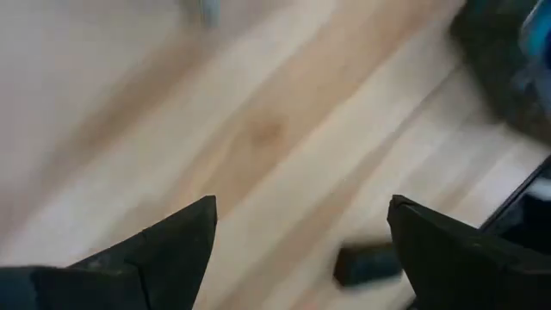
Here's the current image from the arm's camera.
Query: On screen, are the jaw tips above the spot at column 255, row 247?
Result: yes
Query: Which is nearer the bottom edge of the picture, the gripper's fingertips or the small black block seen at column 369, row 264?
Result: the small black block seen at column 369, row 264
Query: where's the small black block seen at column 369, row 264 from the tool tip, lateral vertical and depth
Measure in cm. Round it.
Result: right: 6 cm, down: 9 cm, forward: 7 cm
